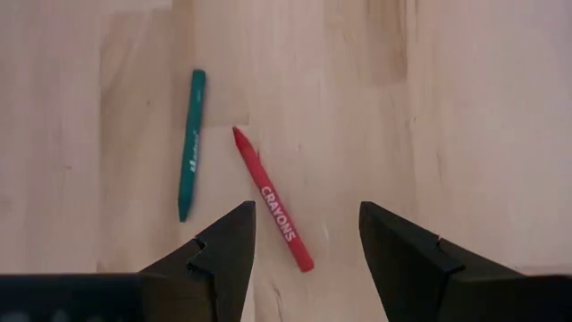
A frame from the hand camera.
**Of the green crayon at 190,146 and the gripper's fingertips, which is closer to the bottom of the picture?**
The gripper's fingertips.

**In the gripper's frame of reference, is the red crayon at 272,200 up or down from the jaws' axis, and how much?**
2.0 cm down.

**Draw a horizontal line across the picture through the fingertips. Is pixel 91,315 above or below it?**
Below.

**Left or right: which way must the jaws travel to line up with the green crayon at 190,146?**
Left.

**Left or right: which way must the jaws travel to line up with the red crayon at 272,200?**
Left.

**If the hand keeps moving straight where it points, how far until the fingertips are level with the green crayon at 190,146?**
6.3 cm.

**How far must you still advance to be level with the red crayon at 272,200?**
4.6 cm.

